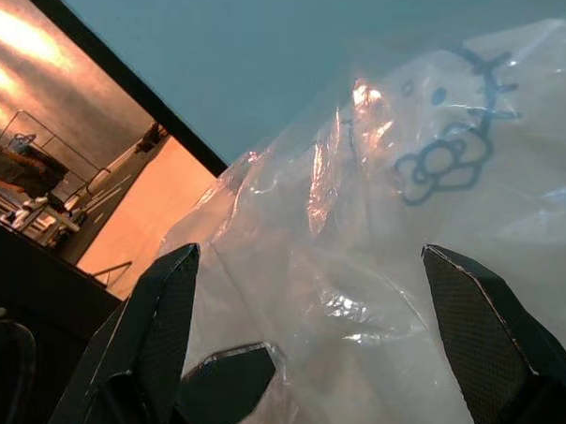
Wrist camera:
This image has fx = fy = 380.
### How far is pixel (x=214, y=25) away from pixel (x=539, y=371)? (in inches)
13.7 inches

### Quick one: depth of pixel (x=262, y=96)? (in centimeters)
36.5 centimeters

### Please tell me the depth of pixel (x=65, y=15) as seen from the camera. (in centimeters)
34.2 centimeters

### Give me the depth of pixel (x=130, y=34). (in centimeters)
35.9 centimeters

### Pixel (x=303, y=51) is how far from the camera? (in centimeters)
33.0 centimeters

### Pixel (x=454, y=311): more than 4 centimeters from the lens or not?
Yep

